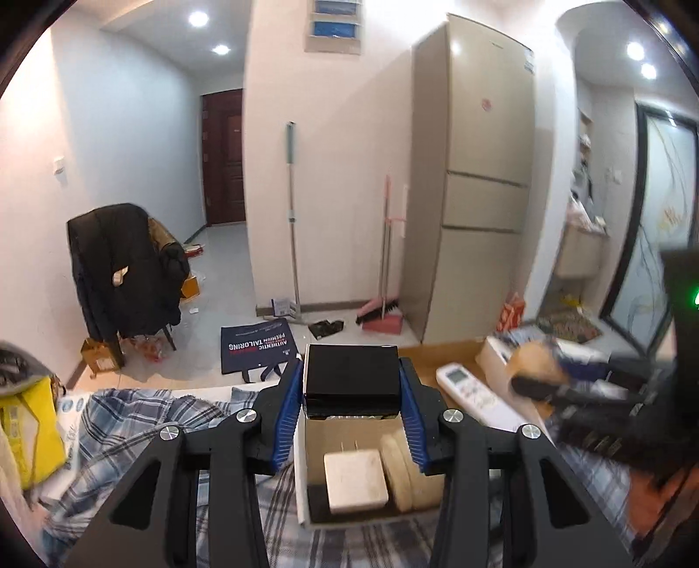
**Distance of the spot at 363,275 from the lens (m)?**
1.71 meters.

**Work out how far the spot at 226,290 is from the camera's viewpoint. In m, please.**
2.01 meters.

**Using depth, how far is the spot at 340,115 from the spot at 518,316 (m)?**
1.60 meters.

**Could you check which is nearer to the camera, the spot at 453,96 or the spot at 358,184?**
The spot at 453,96.

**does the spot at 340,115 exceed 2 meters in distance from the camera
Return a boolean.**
False

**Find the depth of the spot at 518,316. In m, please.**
1.46 meters.

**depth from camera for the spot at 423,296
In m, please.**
1.41 meters.

